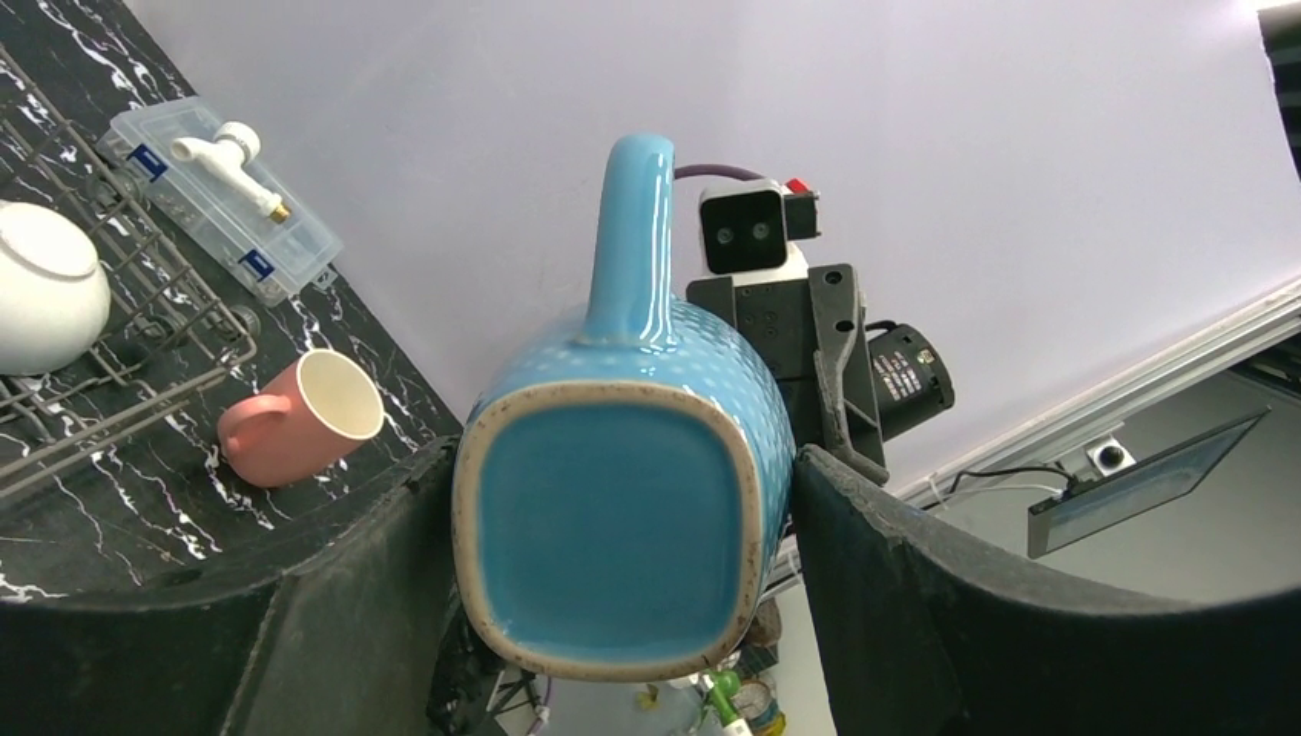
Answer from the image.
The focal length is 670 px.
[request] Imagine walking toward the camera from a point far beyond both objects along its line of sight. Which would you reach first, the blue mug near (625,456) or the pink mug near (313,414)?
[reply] the pink mug
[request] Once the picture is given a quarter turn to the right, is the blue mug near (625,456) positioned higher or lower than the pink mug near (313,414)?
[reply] lower
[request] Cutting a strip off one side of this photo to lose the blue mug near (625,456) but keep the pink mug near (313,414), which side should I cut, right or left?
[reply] right
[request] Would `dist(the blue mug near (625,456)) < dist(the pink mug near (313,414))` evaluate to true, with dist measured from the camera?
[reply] yes
